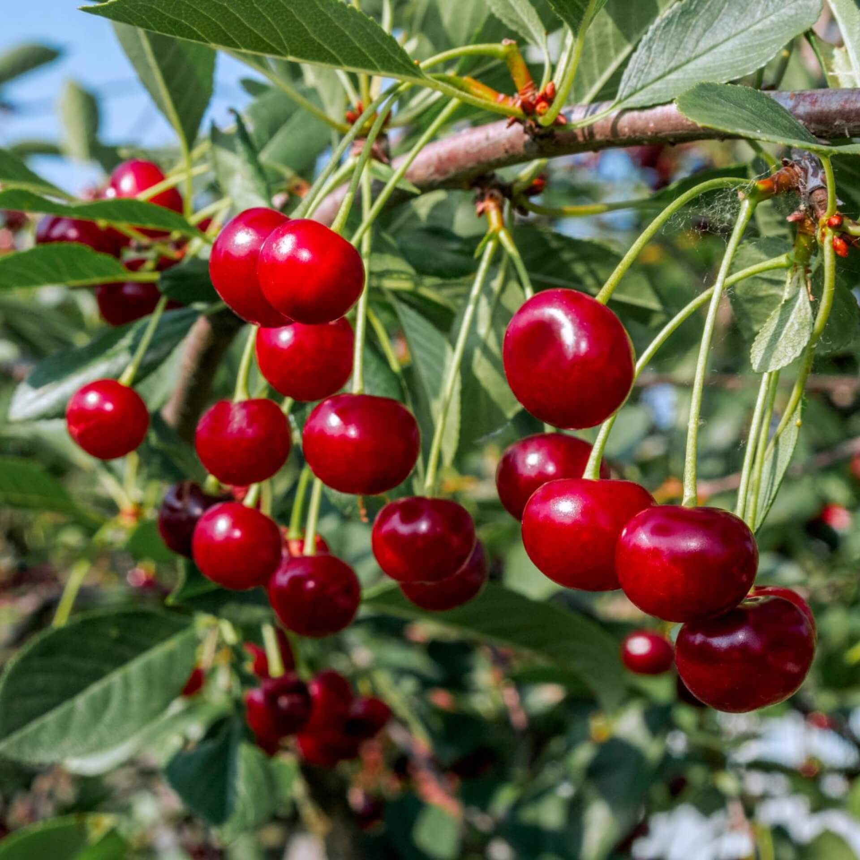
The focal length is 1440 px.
Find out if the dark red cherry located at x=685, y=561 is farther than 10 centimeters from the camera
A. No
B. Yes
B. Yes
Would you say point x=420, y=542 or the green cherry stem located at x=704, y=351 is farther from the camera?
A. the green cherry stem located at x=704, y=351
B. point x=420, y=542
B. point x=420, y=542
From the camera's point of view, is point x=572, y=359 or point x=341, y=88 farther away?
A. point x=341, y=88
B. point x=572, y=359
A. point x=341, y=88
I want to know how far the red cherry located at x=568, y=359 is from the camera.
A. 75.6 centimeters
B. 21.5 centimeters
C. 141.8 centimeters
D. 40.3 centimeters
B. 21.5 centimeters
How far away does point x=307, y=377 sit from the point where this was shot?
A. 25.7 centimeters
B. 52.9 centimeters
C. 12.4 centimeters
A. 25.7 centimeters
Measure the straight-line distance from the green cherry stem located at x=704, y=351 to the red cherry located at x=568, y=359.
2.2 centimeters
